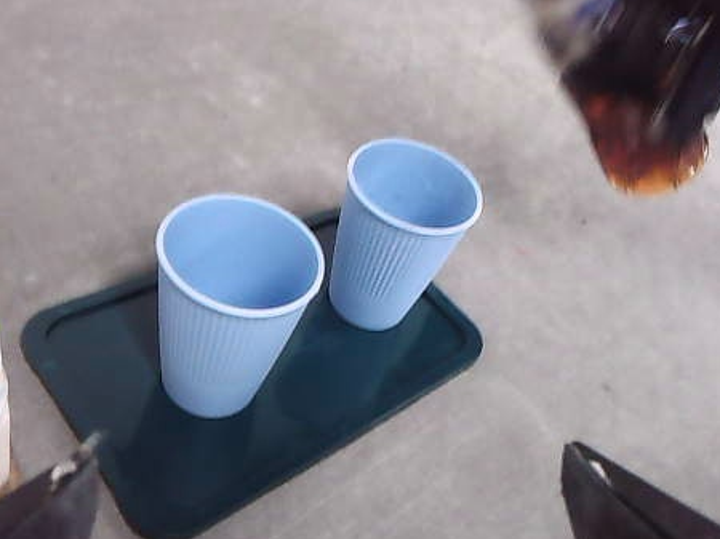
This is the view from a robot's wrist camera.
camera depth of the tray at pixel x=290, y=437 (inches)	16
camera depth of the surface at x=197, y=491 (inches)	15
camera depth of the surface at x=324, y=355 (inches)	18
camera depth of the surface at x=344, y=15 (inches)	32
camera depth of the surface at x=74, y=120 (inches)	22
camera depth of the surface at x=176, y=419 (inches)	16
